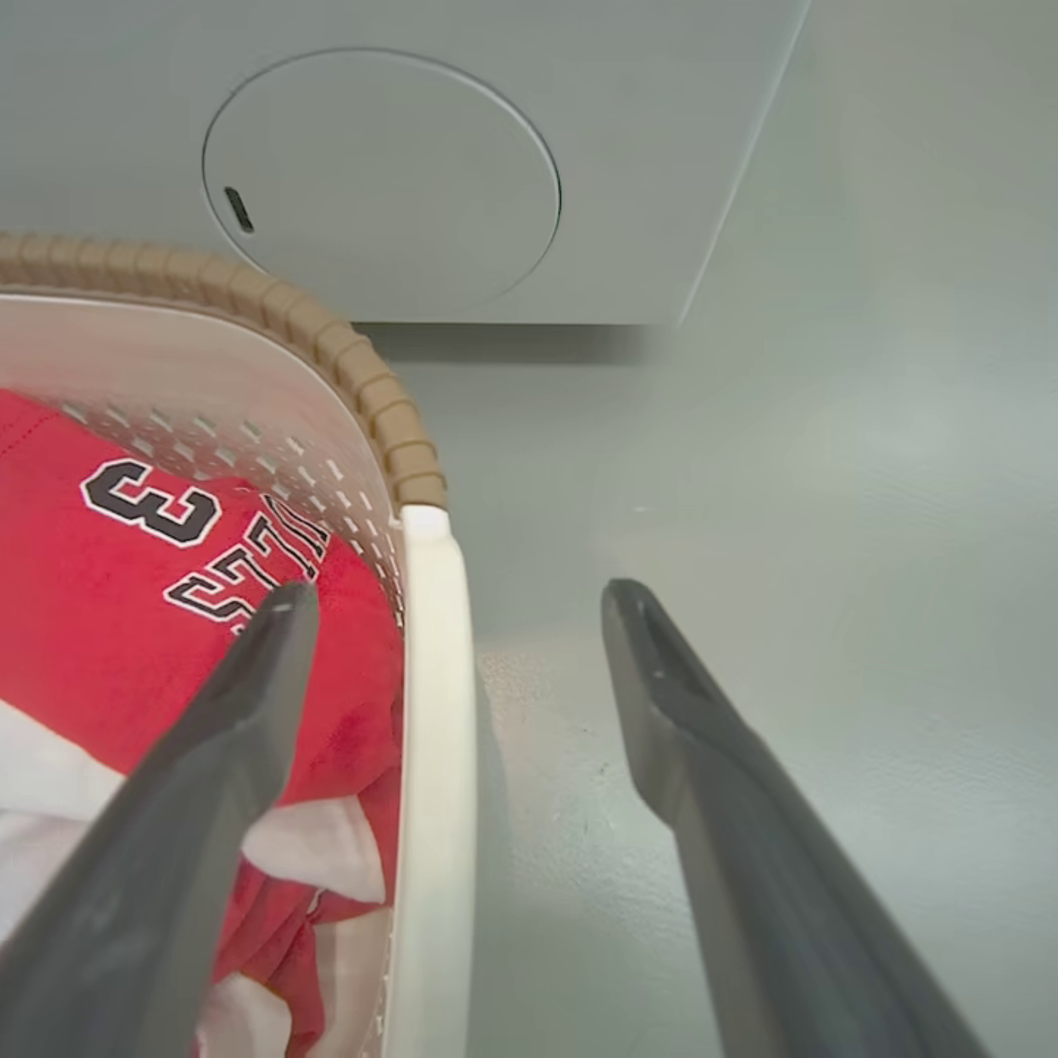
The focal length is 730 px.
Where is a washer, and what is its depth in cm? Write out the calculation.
Position in the image: (498, 160)
Edge pixels: (233, 99), (535, 264)
Size in the image = sqrt((535 - 233)^2 + (264 - 99)^2) = 344 px
Real size: about 10.3 cm
Depth = focal length * real size / size in the image = 730 * 10.3 / 344 = 21.9 cm
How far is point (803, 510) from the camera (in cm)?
27.3
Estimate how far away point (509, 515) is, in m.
0.280
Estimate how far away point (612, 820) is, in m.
0.244
